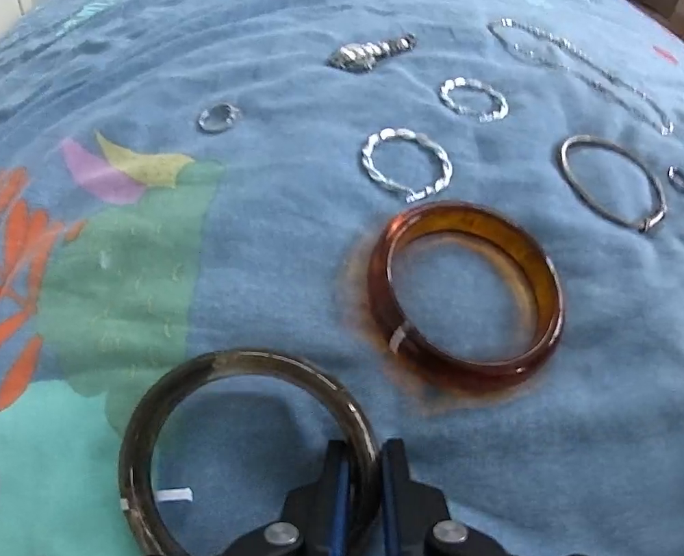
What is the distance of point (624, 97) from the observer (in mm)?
244

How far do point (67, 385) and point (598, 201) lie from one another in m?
0.242

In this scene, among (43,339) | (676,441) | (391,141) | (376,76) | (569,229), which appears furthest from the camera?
(376,76)

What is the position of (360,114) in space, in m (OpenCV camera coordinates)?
(0.008, -0.082, 0.201)

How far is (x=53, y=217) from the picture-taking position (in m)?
0.165

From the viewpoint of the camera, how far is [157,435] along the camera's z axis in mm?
112

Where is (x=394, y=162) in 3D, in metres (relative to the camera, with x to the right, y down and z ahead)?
(0.022, -0.052, 0.182)

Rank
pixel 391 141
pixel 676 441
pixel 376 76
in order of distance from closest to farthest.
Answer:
pixel 676 441
pixel 391 141
pixel 376 76

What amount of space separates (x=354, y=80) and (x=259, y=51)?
0.071 meters

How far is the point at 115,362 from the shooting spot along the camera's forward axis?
12.9cm

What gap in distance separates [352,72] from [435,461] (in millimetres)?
209

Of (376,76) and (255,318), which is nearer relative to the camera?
(255,318)

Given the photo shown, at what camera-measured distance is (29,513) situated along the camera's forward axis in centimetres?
9.8

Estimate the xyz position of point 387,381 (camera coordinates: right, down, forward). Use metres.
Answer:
(0.014, 0.032, 0.128)

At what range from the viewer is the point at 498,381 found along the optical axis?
128 mm

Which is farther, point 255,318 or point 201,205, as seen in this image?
point 201,205

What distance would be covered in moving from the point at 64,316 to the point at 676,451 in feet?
0.784

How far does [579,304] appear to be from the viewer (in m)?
0.146

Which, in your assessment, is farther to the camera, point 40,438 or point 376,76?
point 376,76

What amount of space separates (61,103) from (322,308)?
0.245 metres

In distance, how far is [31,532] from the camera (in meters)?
0.095

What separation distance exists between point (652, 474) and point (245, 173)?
198 mm

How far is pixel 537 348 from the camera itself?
131 millimetres
